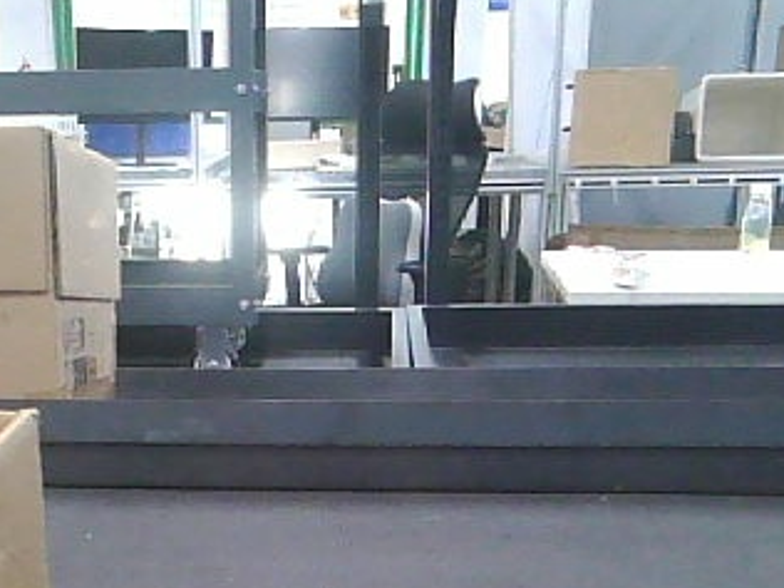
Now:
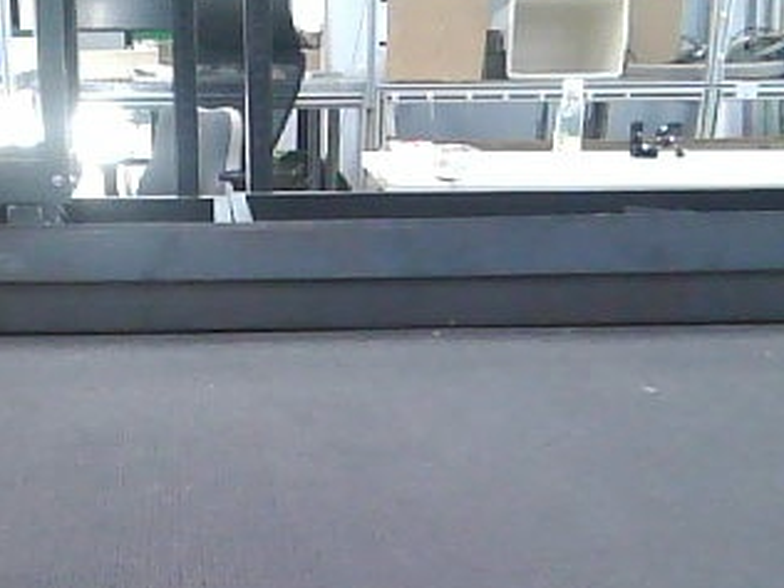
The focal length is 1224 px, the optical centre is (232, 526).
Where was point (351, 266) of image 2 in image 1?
[520, 434]
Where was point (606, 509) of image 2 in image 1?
out of view
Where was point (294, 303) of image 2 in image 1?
[464, 466]
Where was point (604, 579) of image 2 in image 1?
out of view
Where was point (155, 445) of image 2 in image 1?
out of view
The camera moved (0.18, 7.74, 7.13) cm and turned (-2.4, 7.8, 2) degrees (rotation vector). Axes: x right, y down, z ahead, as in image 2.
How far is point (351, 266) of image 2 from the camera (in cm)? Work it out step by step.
Match in image 1: (520, 434)
Lens distortion: small
With the camera's turn undone = (520, 434) rotated by (2.4, -7.8, -2) degrees = (345, 378)
Parallax in y = 378 - 266 = 112 px
Pixels from centre = 378 - 526 = -148 px
Depth = (focal length × move down - pixels from centre × move ahead) / parallax = (1224 × 7.74 - (-148) × 7.13) / 112 = (9473.76 - (-1055.24)) / 112 = 10529 / 112 = 94.0 cm
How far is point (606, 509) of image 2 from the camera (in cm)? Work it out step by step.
Match in image 1: out of view, so can't triangulate
Depth by eye ≈ 60.2 cm
